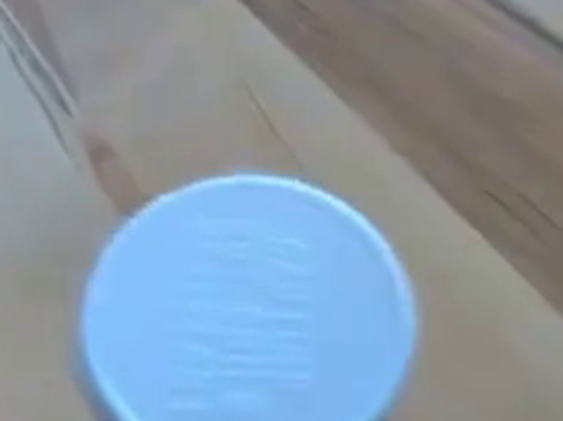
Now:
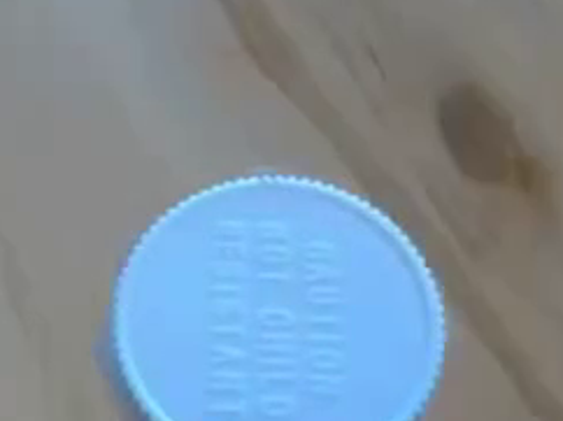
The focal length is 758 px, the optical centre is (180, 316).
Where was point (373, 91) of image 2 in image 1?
out of view
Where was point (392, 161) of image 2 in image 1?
out of view
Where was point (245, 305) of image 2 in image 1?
moved
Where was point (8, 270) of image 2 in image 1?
out of view
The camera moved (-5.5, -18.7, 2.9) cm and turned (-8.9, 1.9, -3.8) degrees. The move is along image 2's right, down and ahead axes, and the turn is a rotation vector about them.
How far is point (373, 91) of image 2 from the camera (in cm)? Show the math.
Match in image 1: out of view, so can't triangulate
Depth by eye ~ 18.5 cm
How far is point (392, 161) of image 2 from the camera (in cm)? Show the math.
Match in image 1: out of view, so can't triangulate
Depth by eye ~ 17.8 cm
